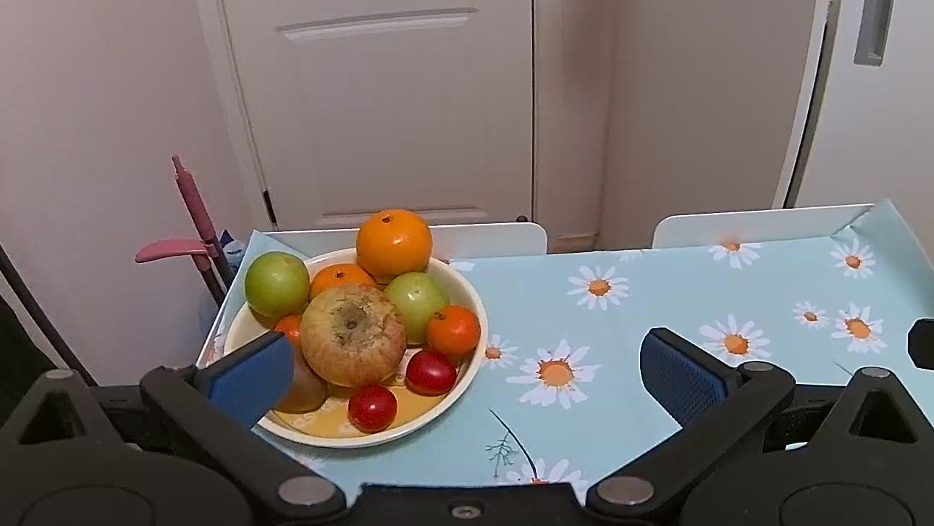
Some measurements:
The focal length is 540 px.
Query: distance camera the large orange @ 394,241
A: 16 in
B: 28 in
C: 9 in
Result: A
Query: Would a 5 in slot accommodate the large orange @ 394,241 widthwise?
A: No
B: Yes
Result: B
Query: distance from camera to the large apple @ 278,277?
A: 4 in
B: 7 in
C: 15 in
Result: C
